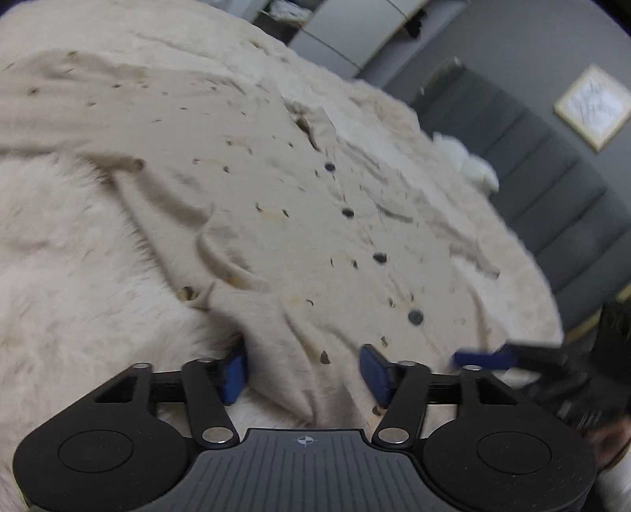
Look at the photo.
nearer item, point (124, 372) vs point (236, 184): point (124, 372)
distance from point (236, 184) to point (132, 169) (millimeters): 84
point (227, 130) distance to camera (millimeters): 260
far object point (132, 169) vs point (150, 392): point (132, 169)
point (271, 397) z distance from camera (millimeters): 136
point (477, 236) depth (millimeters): 835
